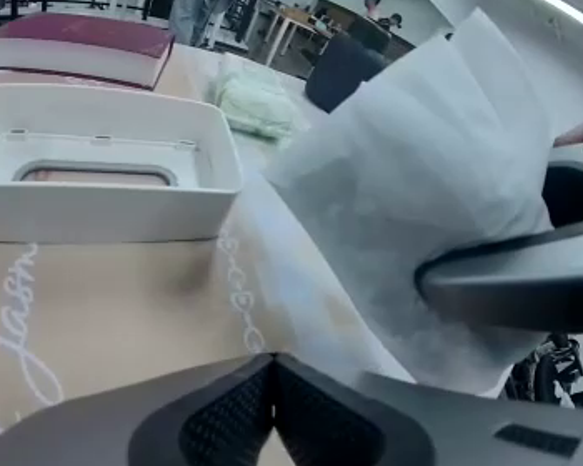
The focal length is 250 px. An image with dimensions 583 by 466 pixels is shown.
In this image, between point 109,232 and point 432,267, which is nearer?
point 432,267

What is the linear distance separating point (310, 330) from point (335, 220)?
4.69 inches

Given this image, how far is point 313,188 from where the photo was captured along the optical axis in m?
0.11

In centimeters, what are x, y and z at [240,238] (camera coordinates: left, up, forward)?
(4.5, -0.5, 22.0)

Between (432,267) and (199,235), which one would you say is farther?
(199,235)

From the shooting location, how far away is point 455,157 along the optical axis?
0.09 metres

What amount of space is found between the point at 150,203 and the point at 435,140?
6.17 inches

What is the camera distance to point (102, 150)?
190 mm

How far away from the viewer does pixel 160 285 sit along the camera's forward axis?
16.2 centimetres

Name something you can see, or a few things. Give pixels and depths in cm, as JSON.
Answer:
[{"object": "holder", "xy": [84, 162], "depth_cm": 17.6}, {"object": "pack", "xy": [423, 165], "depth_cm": 9.6}]

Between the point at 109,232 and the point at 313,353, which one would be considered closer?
the point at 109,232

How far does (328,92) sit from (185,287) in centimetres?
52.3

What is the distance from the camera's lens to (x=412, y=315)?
12.5 cm

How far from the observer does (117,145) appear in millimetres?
200

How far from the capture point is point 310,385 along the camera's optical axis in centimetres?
6.4

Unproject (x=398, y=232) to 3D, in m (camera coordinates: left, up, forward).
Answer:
(-0.049, 0.000, 0.110)

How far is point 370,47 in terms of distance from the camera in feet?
1.48

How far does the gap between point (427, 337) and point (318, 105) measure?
0.55 metres
